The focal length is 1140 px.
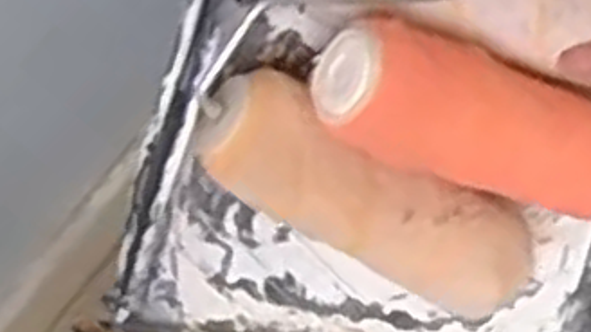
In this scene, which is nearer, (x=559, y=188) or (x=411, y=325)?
(x=559, y=188)

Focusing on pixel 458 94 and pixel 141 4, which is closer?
pixel 458 94

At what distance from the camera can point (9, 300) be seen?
92.7cm

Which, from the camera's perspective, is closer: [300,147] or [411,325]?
[300,147]

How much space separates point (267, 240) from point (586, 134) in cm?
16.3

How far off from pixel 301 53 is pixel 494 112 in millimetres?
100

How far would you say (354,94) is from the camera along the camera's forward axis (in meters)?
0.495

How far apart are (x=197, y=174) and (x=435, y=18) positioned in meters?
0.139

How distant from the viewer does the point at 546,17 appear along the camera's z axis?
54.6cm

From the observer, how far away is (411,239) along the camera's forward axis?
54.1cm

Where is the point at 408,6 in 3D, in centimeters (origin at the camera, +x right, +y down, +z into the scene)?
(4.9, -7.1, 51.9)

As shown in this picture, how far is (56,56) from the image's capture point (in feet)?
2.565

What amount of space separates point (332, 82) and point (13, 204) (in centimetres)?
40.6

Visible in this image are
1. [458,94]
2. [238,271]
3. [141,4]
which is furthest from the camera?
[141,4]

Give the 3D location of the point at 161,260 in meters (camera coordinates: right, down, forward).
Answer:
(-0.069, 0.048, 0.579)

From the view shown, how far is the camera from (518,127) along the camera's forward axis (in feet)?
1.734

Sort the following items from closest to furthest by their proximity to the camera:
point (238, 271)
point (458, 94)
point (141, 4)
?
point (458, 94)
point (238, 271)
point (141, 4)

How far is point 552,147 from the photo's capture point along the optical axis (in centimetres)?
54.1

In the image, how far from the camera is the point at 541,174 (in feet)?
1.791

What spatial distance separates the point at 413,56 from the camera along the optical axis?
49.7cm

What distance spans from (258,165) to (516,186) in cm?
12.3

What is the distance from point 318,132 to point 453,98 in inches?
2.38

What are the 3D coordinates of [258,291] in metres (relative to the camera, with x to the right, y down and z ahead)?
(-0.019, 0.066, 0.598)
